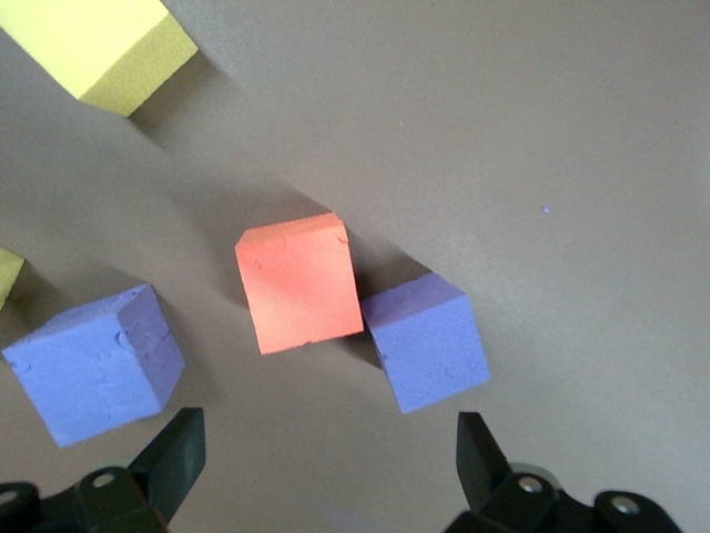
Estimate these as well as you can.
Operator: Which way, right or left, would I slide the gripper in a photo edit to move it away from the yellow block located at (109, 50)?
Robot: right
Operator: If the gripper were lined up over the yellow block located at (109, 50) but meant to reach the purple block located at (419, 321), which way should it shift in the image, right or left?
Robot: right
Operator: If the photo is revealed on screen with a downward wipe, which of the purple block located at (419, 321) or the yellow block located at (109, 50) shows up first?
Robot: the yellow block
